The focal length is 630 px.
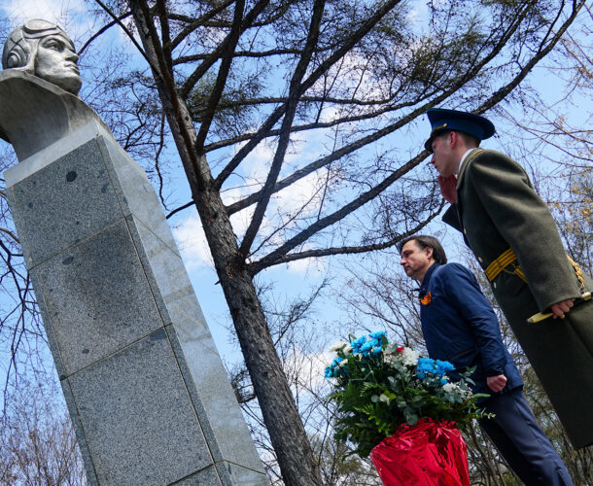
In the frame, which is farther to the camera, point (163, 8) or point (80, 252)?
point (163, 8)

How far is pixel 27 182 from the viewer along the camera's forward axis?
10.8 ft

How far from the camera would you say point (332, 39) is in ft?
23.3

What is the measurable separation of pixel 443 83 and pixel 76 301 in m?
5.35

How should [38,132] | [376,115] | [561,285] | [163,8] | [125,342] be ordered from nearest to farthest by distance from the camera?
[561,285] < [125,342] < [38,132] < [163,8] < [376,115]

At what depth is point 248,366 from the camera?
6242mm

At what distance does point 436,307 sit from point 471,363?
35cm

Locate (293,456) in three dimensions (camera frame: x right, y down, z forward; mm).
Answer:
(-31, 1963, 5766)

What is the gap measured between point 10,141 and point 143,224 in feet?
3.48

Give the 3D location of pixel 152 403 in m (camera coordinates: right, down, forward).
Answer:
(-0.62, 0.70, 2.71)

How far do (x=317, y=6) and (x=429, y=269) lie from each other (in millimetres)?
3296

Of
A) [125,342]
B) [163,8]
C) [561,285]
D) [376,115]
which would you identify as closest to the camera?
[561,285]

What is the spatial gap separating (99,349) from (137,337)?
192 mm

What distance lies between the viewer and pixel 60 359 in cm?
289

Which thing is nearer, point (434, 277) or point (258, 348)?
point (434, 277)

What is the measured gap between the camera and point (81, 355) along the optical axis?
288cm

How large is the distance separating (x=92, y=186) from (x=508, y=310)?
207 cm

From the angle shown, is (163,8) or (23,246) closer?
(23,246)

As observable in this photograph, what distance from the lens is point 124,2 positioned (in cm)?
827

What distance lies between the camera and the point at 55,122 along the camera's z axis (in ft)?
11.3

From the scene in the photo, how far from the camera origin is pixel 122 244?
300 centimetres

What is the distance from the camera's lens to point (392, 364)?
2.79m

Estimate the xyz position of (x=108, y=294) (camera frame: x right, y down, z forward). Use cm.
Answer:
(-88, 24, 293)
